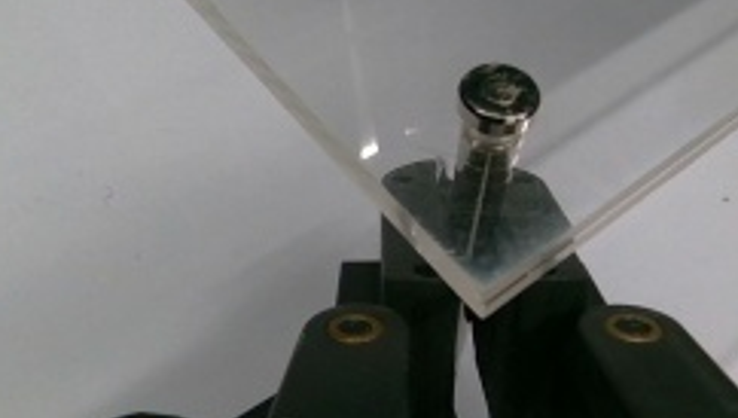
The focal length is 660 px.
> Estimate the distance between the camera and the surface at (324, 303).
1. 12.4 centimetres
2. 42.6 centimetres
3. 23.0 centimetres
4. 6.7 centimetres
1
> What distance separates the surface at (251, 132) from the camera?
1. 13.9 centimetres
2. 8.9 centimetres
1
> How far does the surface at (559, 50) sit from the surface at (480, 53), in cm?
2.1 centimetres.
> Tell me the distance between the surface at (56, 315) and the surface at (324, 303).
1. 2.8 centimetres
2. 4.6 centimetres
2
